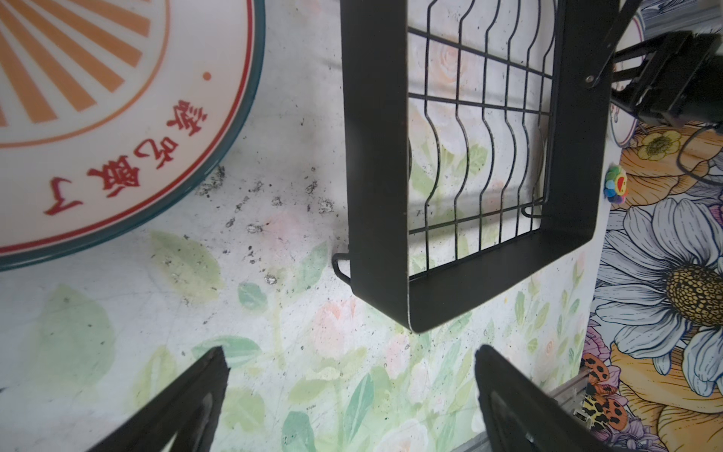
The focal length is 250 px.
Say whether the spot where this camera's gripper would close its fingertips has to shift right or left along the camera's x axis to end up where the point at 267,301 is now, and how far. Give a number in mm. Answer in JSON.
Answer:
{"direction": "left", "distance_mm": 52}

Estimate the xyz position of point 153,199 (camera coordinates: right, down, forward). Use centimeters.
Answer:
(-8.3, -0.7, 10.6)

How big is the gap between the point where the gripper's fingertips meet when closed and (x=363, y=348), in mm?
123

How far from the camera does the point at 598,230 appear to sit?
0.51 meters

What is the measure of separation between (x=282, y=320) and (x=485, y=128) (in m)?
0.25

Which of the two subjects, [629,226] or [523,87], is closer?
[523,87]

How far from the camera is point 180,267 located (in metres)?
0.13

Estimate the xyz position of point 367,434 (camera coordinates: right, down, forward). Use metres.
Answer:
(0.013, 0.176, 0.220)

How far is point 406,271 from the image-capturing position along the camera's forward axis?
11.5cm

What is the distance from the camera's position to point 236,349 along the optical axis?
0.15 meters

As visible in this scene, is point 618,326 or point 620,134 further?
point 618,326

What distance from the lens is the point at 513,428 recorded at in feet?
0.26

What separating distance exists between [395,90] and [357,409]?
22.5 cm

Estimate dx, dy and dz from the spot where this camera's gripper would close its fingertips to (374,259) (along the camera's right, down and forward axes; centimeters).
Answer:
(1.2, -3.0, 3.9)

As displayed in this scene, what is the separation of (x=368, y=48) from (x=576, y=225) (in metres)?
0.30

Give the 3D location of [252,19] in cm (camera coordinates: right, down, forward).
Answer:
(-4.6, -8.6, 11.8)

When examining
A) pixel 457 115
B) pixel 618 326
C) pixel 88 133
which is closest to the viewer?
pixel 88 133

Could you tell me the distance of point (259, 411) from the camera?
0.16 meters

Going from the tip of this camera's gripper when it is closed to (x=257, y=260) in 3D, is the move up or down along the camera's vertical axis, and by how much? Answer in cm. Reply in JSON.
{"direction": "up", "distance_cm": 2.7}

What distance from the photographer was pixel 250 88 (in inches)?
4.69

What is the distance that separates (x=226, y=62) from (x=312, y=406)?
0.21 meters

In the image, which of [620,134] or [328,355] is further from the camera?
[620,134]

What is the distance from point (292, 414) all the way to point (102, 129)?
0.19 metres

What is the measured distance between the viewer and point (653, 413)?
0.51 metres

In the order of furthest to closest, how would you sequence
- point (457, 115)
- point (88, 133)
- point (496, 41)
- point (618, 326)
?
point (618, 326) → point (496, 41) → point (457, 115) → point (88, 133)

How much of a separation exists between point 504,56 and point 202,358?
329mm

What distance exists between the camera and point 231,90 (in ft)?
0.39
